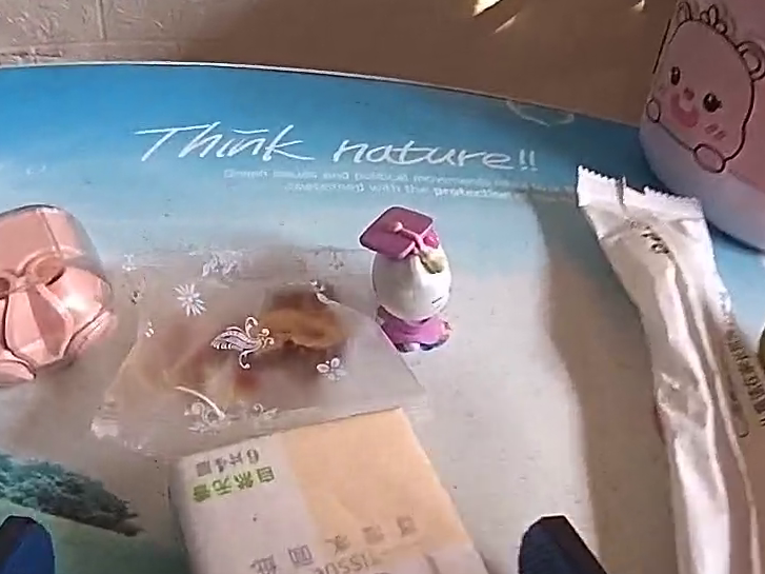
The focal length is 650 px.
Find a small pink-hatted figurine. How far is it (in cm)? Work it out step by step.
Pixel: (408, 285)
Edge pixels: (372, 286), (449, 270)
Size in pixels = sqrt((449 - 372)^2 + (286 - 270)^2) = 79 px
True size: about 1.8 cm
Distance from the camera = focal length * true size / size in pixels = 650 * 1.8 / 79 = 14.8 cm
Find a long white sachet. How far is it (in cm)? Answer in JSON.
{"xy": [698, 391], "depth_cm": 13.4}
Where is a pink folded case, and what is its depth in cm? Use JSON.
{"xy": [26, 307], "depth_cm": 13.5}
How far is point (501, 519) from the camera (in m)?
0.13
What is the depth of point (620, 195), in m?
0.20
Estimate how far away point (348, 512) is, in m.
0.10
